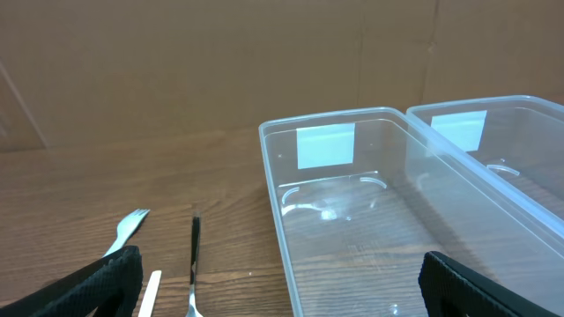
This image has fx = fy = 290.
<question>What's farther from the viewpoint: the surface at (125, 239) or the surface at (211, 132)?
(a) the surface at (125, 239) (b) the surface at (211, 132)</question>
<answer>(b) the surface at (211, 132)</answer>
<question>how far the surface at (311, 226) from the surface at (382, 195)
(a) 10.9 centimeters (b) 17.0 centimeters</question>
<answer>(a) 10.9 centimeters</answer>
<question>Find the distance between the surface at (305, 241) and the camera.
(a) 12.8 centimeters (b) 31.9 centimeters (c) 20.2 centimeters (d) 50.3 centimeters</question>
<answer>(b) 31.9 centimeters</answer>
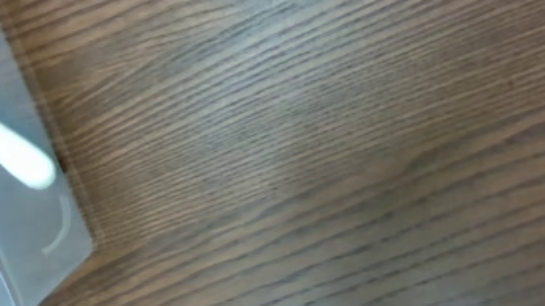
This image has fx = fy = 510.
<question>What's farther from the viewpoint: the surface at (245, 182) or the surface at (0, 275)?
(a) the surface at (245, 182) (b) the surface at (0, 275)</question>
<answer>(a) the surface at (245, 182)</answer>
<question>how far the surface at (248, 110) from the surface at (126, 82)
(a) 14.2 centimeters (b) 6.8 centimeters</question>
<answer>(b) 6.8 centimeters</answer>
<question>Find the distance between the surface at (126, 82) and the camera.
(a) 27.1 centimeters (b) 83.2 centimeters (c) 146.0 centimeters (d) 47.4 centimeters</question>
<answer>(a) 27.1 centimeters</answer>
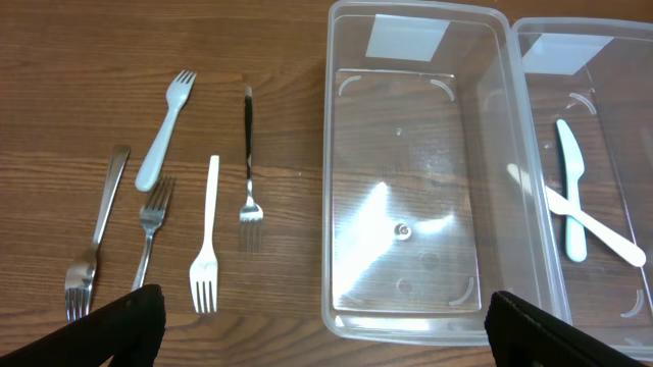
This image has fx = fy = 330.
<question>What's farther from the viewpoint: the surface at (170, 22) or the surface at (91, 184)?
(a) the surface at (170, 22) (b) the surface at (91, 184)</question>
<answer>(a) the surface at (170, 22)</answer>
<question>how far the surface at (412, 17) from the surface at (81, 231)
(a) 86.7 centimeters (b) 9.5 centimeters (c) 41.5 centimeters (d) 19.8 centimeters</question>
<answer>(c) 41.5 centimeters</answer>
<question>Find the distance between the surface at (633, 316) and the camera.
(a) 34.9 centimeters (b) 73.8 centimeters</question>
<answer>(a) 34.9 centimeters</answer>
